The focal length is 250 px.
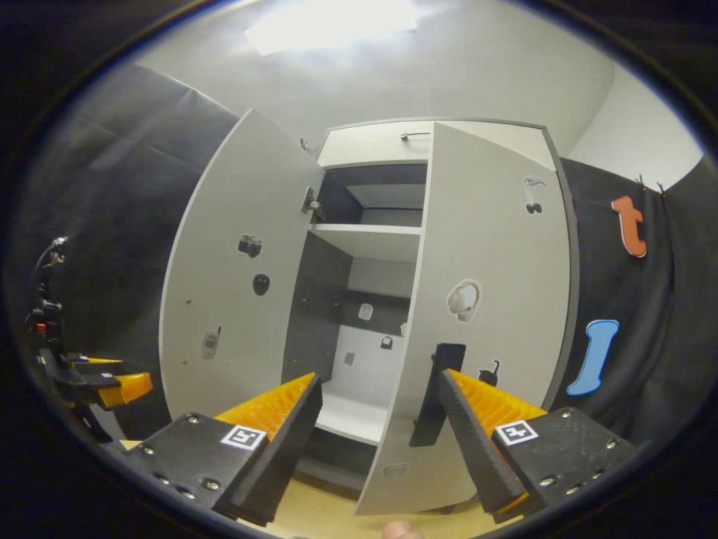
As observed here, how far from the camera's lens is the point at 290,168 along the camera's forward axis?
40.5 cm

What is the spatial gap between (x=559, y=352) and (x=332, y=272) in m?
0.55

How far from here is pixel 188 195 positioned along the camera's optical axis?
0.50 metres

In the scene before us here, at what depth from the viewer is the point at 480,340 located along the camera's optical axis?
0.801 ft

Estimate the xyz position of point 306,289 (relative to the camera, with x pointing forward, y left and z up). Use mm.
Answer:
(516, 116, -49)

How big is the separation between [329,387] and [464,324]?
588 millimetres

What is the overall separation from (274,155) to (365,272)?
0.47 meters

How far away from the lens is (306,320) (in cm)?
52.6

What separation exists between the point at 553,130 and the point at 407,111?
1128mm

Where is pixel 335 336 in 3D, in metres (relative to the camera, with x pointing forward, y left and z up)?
(0.695, 0.073, -0.227)

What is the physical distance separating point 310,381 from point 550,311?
12.82 inches

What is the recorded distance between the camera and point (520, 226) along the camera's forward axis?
26.4cm

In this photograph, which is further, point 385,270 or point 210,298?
point 385,270

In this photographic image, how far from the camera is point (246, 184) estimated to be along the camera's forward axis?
31.8 centimetres

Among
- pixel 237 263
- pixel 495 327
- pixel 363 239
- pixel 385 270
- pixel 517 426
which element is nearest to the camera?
pixel 517 426

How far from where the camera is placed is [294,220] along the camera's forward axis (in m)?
0.44

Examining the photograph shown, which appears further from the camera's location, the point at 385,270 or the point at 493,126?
the point at 385,270

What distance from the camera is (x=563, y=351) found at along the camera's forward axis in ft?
0.81

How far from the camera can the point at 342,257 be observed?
26.78 inches

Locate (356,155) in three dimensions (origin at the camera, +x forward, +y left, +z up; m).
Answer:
(0.497, 0.010, 0.297)

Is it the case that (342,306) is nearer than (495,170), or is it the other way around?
(495,170)

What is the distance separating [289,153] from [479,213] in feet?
1.16

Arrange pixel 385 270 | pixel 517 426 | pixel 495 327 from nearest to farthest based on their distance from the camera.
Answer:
pixel 517 426, pixel 495 327, pixel 385 270
